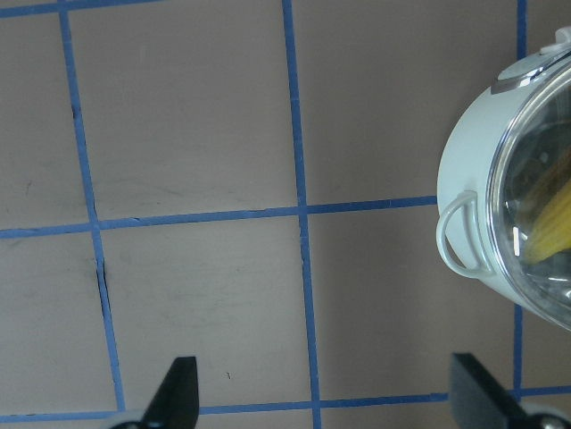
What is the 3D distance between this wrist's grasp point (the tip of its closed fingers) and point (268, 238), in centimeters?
31.5

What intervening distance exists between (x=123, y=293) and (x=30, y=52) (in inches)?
11.30

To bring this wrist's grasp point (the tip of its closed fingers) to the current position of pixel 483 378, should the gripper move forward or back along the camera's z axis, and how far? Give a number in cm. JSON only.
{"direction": "back", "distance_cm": 3.7}

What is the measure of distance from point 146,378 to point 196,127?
1.014 feet

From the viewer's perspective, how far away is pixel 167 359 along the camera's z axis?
19.65 inches

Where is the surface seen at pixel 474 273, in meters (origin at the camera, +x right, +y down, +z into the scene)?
(0.154, 0.049, 0.343)

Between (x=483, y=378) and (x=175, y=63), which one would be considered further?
(x=175, y=63)

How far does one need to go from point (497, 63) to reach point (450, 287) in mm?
249

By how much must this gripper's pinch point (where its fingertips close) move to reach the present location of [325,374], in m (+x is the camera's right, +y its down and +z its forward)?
(0.031, 0.134, 0.335)

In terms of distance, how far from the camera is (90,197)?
472 mm

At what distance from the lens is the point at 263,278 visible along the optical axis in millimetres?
480

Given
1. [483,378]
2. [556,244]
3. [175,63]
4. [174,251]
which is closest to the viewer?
[483,378]

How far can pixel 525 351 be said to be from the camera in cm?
48.3

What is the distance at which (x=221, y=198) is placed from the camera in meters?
0.467

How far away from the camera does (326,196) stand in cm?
46.3

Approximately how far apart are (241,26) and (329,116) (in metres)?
0.133

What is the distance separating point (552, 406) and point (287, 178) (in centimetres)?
41.9

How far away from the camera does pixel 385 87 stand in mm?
443

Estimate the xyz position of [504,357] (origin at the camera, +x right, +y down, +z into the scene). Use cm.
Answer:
(25.3, 17.0, 48.5)

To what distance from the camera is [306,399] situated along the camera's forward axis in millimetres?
502

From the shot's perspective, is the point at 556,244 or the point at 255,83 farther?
the point at 255,83

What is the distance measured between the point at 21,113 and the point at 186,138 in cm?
18.7

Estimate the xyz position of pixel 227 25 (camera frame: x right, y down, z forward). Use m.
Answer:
(-0.065, -0.200, 0.438)

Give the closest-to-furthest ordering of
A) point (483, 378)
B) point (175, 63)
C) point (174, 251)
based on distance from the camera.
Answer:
point (483, 378), point (175, 63), point (174, 251)

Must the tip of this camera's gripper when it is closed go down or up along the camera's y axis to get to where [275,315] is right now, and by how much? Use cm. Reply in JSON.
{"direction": "down", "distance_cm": 6.1}

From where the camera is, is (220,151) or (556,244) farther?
(220,151)

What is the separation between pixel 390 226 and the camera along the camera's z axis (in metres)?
0.466
